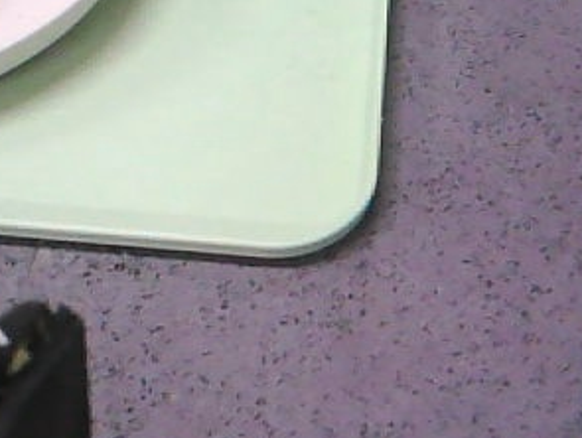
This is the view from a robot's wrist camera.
Looking at this photo, what's the depth of the point at (162, 316)? [cm] 31.2 centimeters
Looking at this photo, what's the depth of the point at (476, 223)? [cm] 33.2 centimeters
Looking at this photo, what's the depth of the point at (208, 210)? [cm] 33.3 centimeters
